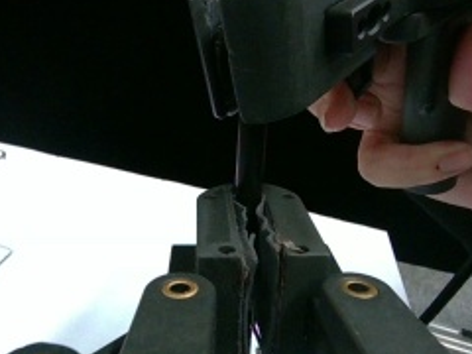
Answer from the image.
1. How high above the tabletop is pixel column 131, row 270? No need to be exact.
0 mm.
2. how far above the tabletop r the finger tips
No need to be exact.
162 mm.
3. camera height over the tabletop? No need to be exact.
224 mm.
